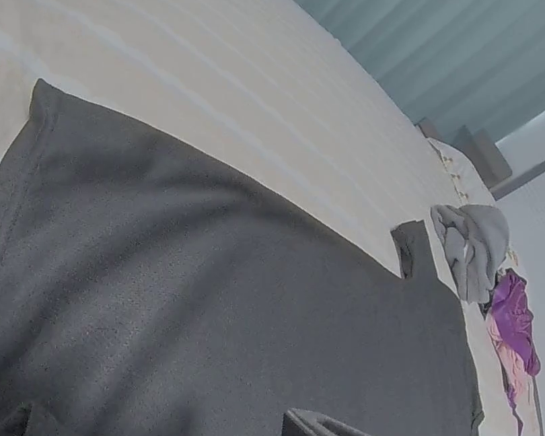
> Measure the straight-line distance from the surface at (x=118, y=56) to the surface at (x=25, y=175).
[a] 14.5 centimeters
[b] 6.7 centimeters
[a] 14.5 centimeters
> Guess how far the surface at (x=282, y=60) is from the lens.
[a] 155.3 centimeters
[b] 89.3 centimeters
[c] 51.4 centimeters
[c] 51.4 centimeters
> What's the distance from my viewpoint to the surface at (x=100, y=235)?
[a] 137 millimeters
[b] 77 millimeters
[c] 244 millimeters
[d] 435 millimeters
[a] 137 millimeters
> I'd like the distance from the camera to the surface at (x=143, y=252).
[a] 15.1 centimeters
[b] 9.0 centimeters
[a] 15.1 centimeters
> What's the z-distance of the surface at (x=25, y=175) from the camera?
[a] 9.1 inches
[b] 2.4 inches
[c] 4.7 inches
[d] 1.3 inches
[c] 4.7 inches
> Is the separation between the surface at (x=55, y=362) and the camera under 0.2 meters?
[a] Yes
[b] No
[a] Yes
